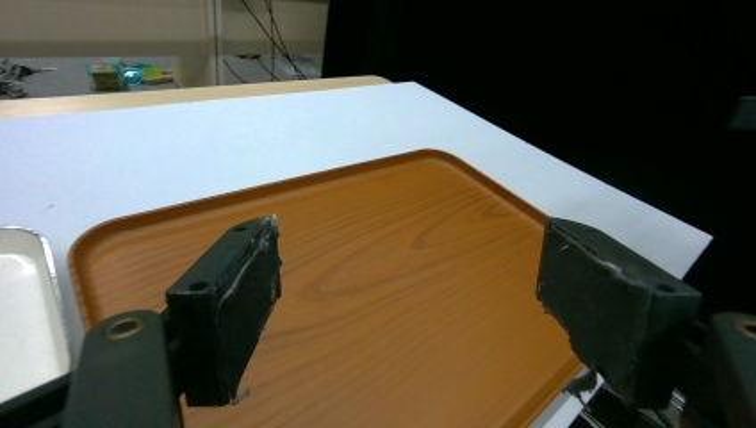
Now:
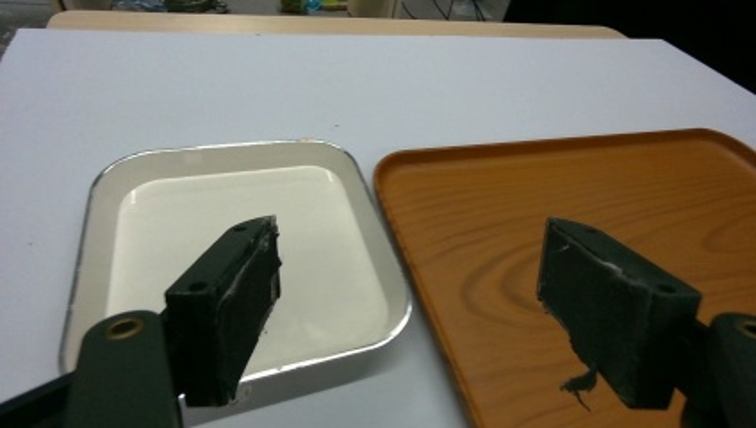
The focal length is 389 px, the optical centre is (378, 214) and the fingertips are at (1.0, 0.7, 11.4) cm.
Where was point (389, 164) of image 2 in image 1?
[95, 236]
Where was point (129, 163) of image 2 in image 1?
out of view
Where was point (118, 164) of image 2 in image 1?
out of view
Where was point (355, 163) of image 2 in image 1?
[42, 243]
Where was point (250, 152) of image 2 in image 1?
out of view
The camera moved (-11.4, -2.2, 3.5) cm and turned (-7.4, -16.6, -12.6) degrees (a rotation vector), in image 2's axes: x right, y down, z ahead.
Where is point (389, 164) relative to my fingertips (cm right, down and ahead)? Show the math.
Match in image 1: (95, 236)
Lens distortion: small
With the camera's turn undone = (95, 236) rotated by (7.4, 16.6, 12.6) degrees = (245, 143)
Parallax in x = 245 - 389 = -144 px
Pixels from centre = 245 - 378 = -133 px
Depth = (focal length * move right - pixels from centre * move ahead) / parallax = (389 * (-11.4) - (-133) * 3.5) / (-144) = (-4434.6 - (-465.5)) / (-144) = -3969.1 / (-144) = 27.6 cm
Right of the camera = (x - centre x) * depth / focal length = (389 - 378) * 27.6 / 389 = 0.8 cm
Down from the camera = (y - centre y) * depth / focal length = (164 - 214) * 27.6 / 389 = -3.5 cm
From the fingertips = (right, down, depth) - fingertips = (0.8, -3.5, 27.6) - (1.0, 0.7, 11.4) = (-0.2, -4.2, 16.2) cm
If I closed now, would that point be between the fingertips? no
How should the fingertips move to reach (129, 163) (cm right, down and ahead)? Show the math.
Match in image 1: out of view, so can't triangulate
Estimated depth ~ 23.0 cm
Right of the camera ~ -14.9 cm
Down from the camera ~ -3.1 cm
From the fingertips = (right, down, depth) - fingertips = (-14.9, -3.1, 23.0) - (1.0, 0.7, 11.4) = (-15.9, -3.8, 11.6) cm
If I closed now, would that point be between the fingertips? no
